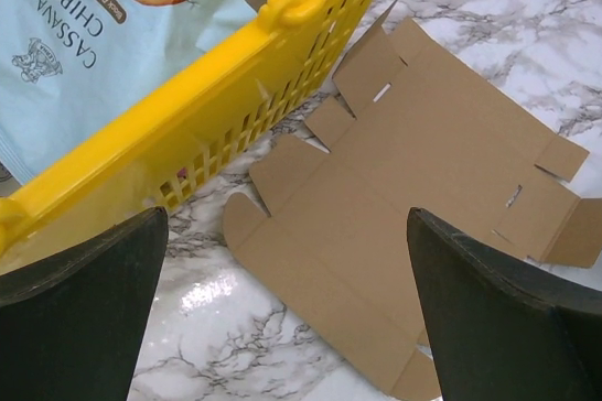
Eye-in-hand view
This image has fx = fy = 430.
The photo shows the cardboard seen at (444, 144), relative to the yellow basket seen at (182, 111), on the right.
versus the yellow basket seen at (182, 111), the cardboard seen at (444, 144) in camera depth: farther
